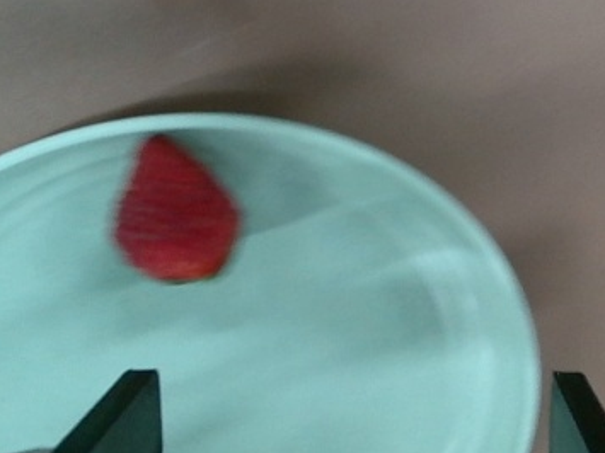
For the small red strawberry at (176,230), the width is 3 cm.
